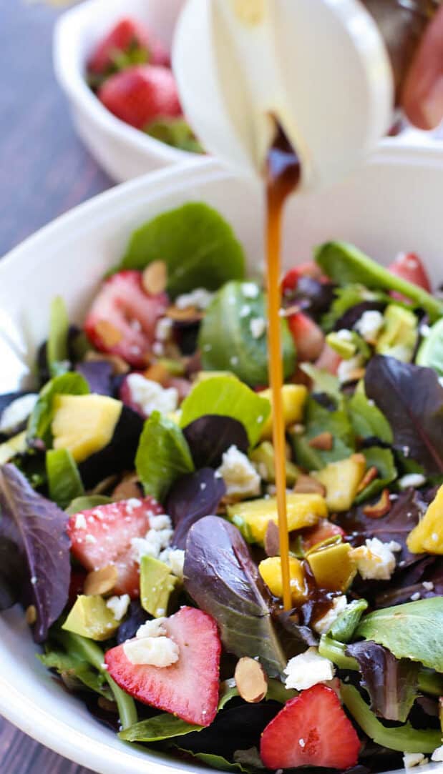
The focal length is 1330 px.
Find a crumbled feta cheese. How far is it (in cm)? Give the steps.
Location: (238, 474)
Opposite edges: (227, 450), (252, 496)
Apparent size = sqrt((252 - 227)**2 + (496 - 450)**2) = 52 px
Actual size ~ 1.5 cm
Distance from the camera = focal length * actual size / apparent size = 1330 * 1.5 / 52 = 38.4 cm
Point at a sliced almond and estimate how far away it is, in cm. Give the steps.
Location: (251, 680)
Opposite edges: (245, 655), (256, 702)
Apparent size = sqrt((256 - 245)**2 + (702 - 655)**2) = 48 px
Actual size ~ 1.2 cm
Distance from the camera = focal length * actual size / apparent size = 1330 * 1.2 / 48 = 33.2 cm
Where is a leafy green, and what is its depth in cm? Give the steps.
Location: (188, 249)
Opposite edges: (129, 241), (244, 256)
Apparent size = sqrt((244 - 129)**2 + (256 - 241)**2) = 116 px
Actual size ~ 4.1 cm
Distance from the camera = focal length * actual size / apparent size = 1330 * 4.1 / 116 = 47.0 cm
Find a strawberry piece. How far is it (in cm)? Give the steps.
Location: (182, 675)
Opposite edges: (135, 698), (219, 642)
Apparent size = sqrt((219 - 135)**2 + (698 - 642)**2) = 101 px
Actual size ~ 2.6 cm
Distance from the camera = focal length * actual size / apparent size = 1330 * 2.6 / 101 = 34.2 cm
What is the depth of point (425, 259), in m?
0.467
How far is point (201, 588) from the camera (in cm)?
35.1
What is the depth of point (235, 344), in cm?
43.5
